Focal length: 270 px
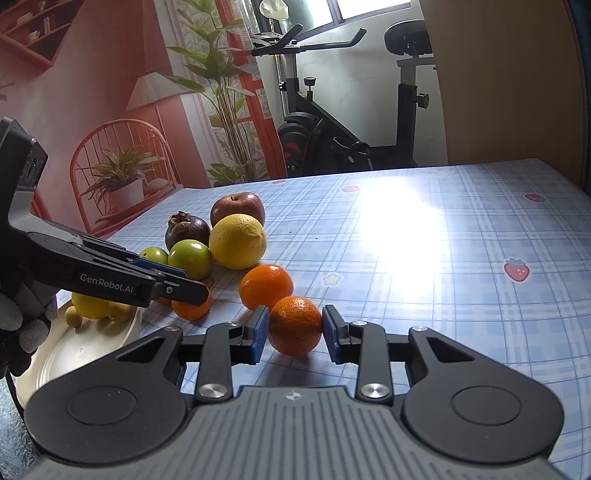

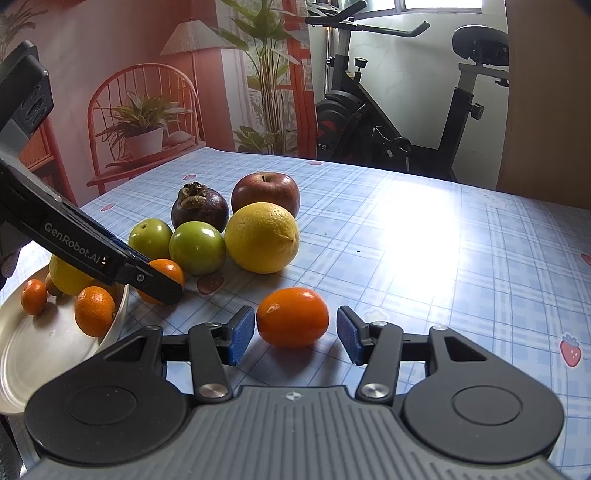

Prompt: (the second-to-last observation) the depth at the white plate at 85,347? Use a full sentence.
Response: The depth of the white plate at 85,347 is 22.0 cm.

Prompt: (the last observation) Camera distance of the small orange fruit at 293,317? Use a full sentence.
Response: The camera sees the small orange fruit at 293,317 at a depth of 13.2 cm.

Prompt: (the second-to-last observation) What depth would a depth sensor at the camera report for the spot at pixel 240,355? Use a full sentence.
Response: The spot at pixel 240,355 is at a depth of 9.2 cm.

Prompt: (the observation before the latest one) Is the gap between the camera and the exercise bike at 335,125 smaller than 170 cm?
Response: Yes.

